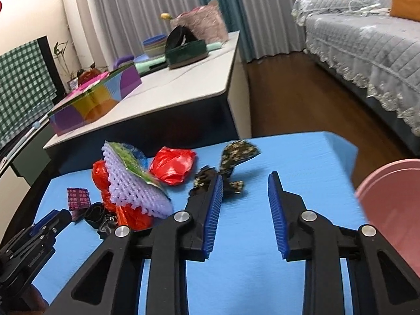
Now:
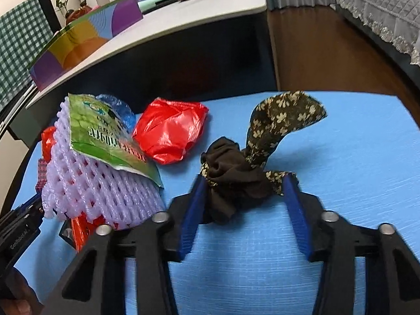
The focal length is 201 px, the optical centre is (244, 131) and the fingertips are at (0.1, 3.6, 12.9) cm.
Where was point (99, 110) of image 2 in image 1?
[128, 153]
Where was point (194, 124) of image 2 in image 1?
[188, 162]
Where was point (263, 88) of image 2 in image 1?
[229, 138]
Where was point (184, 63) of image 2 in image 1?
[179, 124]
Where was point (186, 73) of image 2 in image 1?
[181, 131]
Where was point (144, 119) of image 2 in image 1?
[156, 160]
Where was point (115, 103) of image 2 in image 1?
[133, 150]
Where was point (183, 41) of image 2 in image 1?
[178, 112]
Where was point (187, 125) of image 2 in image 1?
[184, 162]
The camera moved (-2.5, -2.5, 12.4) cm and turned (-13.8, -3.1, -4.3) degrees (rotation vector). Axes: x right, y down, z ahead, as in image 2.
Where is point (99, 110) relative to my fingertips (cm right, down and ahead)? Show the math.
In image 1: (128, 153)
Lens distortion: too large to triangulate
Depth ~ 14.7 cm
Right of the camera ~ -13.2 cm
Down from the camera ~ -1.9 cm
From the fingertips = (right, down, depth) - fingertips = (-13.2, -1.9, 14.7) - (0.1, 3.6, 12.9) = (-13.3, -5.5, 1.8) cm
Would the fingertips close on that exact spot? no
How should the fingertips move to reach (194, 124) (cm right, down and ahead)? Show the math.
In image 1: (188, 162)
Lens distortion: too large to triangulate
Depth ~ 17.5 cm
Right of the camera = (x - centre x) * depth / focal length = (194 - 244) * 17.5 / 201 = -4.4 cm
Down from the camera = (y - centre y) * depth / focal length = (124 - 131) * 17.5 / 201 = -0.6 cm
From the fingertips = (right, down, depth) - fingertips = (-4.4, -0.6, 17.5) - (0.1, 3.6, 12.9) = (-4.5, -4.2, 4.6) cm
Would the fingertips close on that exact spot? no
